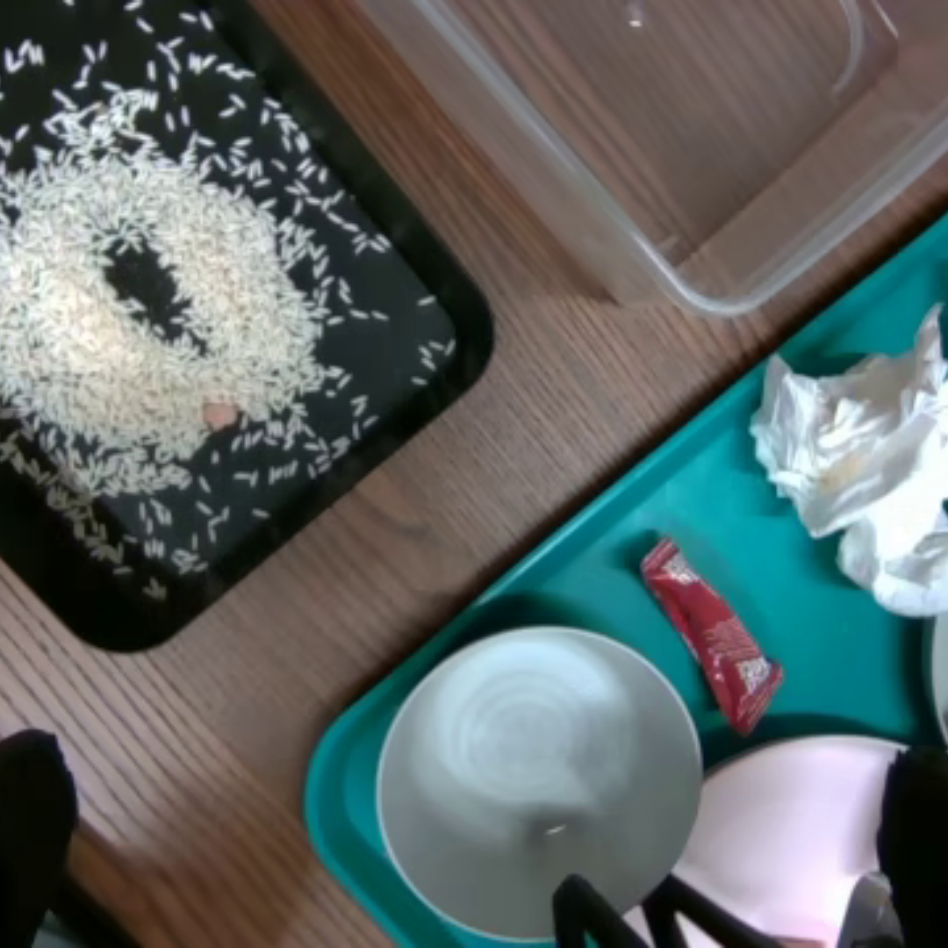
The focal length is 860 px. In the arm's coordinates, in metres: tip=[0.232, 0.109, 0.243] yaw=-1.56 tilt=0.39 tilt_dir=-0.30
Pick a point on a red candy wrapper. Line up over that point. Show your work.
Red candy wrapper: pixel (743, 675)
Going straight down, the gripper lands at: (398, 505)
Offset right in the picture ≈ 0.139 m
Offset up in the picture ≈ -0.068 m
Picture right, in the arm's axes = (cos(yaw), sin(yaw)) = (cos(-1.56), sin(-1.56)) = (0.011, -1.000)
Picture up, in the arm's axes = (-sin(yaw), cos(yaw)) = (1.000, 0.011)
Move = offset right × picture right + offset up × picture up = 0.139 × (0.011, -1.000) + (-0.068) × (1.000, 0.011) = (-0.066, -0.140) m
New position = tip + move = (0.232, 0.109) + (-0.066, -0.140) = (0.166, -0.031) m
Distance to move = √((-0.066)² + (-0.140)²) = 0.155 m
Lined up to begin with (within 0.02 m)? 0.155 ≥ 0.02, so no
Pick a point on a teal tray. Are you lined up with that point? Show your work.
Teal tray: pixel (696, 496)
Going straight down, the gripper lands at: (398, 505)
Offset right in the picture ≈ 0.123 m
Offset up in the picture ≈ 0.004 m
Picture right, in the arm's axes = (cos(yaw), sin(yaw)) = (cos(-1.56), sin(-1.56)) = (0.011, -1.000)
Picture up, in the arm's axes = (-sin(yaw), cos(yaw)) = (1.000, 0.011)
Move = offset right × picture right + offset up × picture up = 0.123 × (0.011, -1.000) + 0.004 × (1.000, 0.011) = (0.005, -0.123) m
New position = tip + move = (0.232, 0.109) + (0.005, -0.123) = (0.237, -0.014) m
Distance to move = √(0.005² + (-0.123)²) = 0.123 m
Lined up (within 0.02 m)? 0.123 ≥ 0.02, so no
